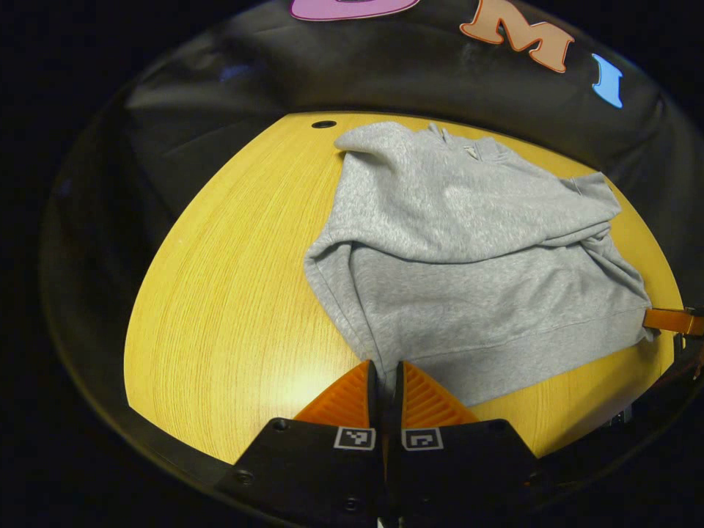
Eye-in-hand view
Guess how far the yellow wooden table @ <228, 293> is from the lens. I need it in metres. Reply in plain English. The yellow wooden table @ <228, 293> appears at a camera distance of 0.197m.
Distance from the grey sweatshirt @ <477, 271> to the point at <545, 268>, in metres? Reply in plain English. Going straight from the point at <545, 268> to the grey sweatshirt @ <477, 271> covers 0.084m.
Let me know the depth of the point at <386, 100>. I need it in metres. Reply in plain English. The camera sees the point at <386, 100> at a depth of 0.419m.
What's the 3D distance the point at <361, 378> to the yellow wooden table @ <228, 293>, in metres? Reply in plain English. The yellow wooden table @ <228, 293> lies at a distance from the point at <361, 378> of about 0.152m.
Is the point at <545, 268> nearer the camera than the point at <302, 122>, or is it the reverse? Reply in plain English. Between the point at <545, 268> and the point at <302, 122>, the lens is nearest to the point at <545, 268>.
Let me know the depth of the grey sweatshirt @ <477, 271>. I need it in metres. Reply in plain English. The grey sweatshirt @ <477, 271> has a depth from the camera of 0.187m.
